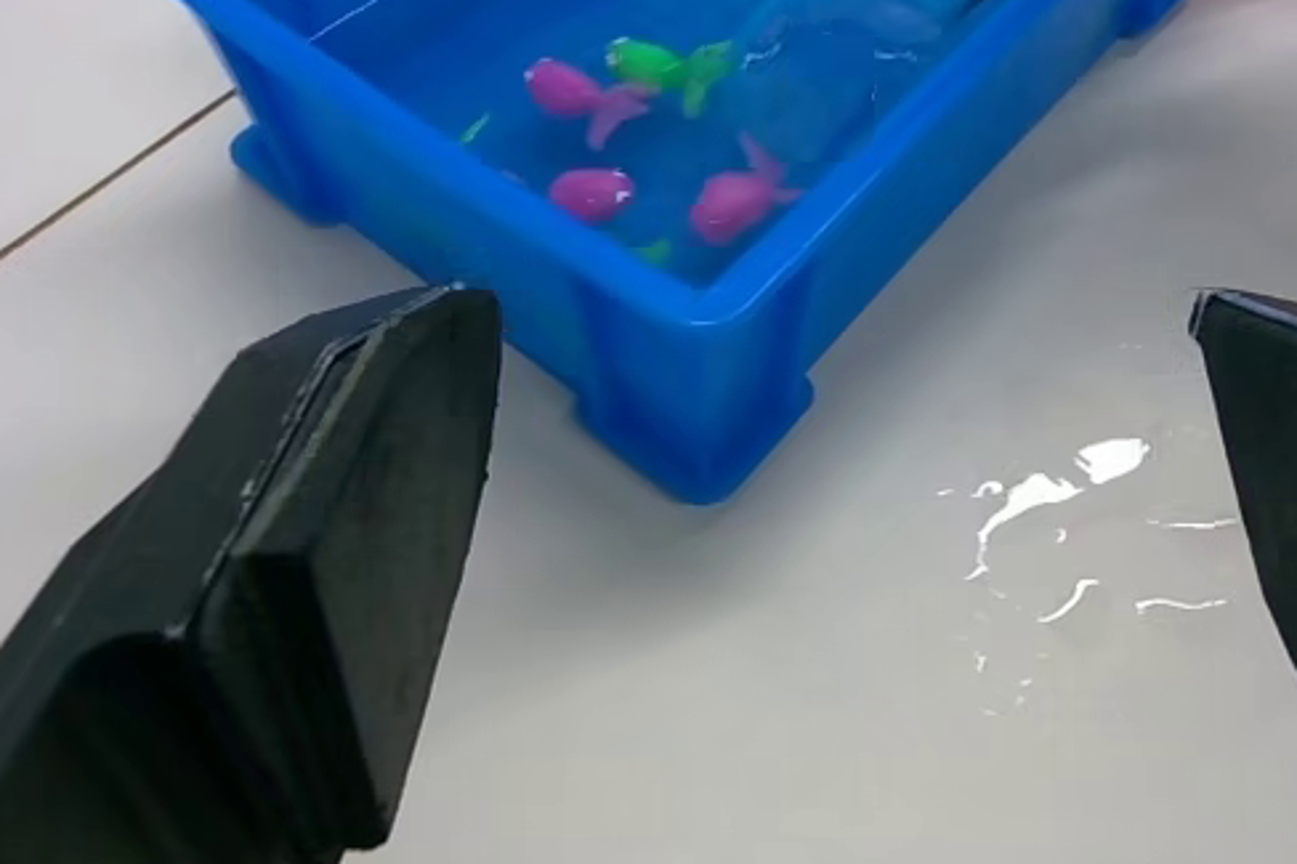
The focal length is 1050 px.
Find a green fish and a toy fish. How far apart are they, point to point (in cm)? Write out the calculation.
Green fish: at (649, 67), depth ≈ 31.2 cm
Toy fish: at (740, 200), depth ≈ 28.7 cm
Gap in the image plane ≈ 5.1 cm
Depth gap = 31.2 - 28.7 = 2.5 cm
Total distance = sqrt(gap in the image plane^2 + depth gap^2) = sqrt(5.1^2 + 2.5^2) = 5.7 cm
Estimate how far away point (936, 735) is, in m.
0.236
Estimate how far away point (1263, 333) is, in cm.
8.8
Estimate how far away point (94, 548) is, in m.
0.058
